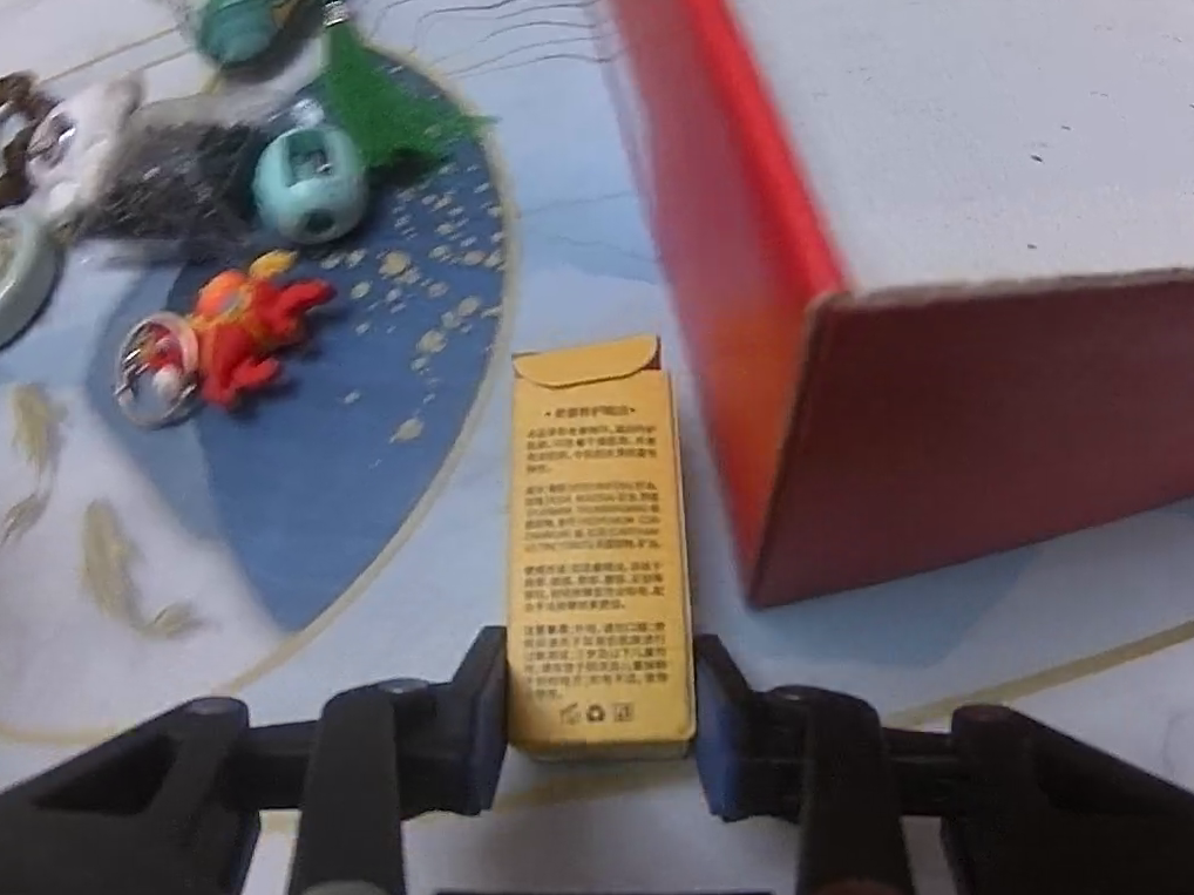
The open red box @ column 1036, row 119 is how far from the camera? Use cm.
Approximately 21.2 cm.
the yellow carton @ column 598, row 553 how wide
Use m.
Approximately 0.027 m.
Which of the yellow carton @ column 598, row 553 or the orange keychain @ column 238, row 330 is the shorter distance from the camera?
The yellow carton.
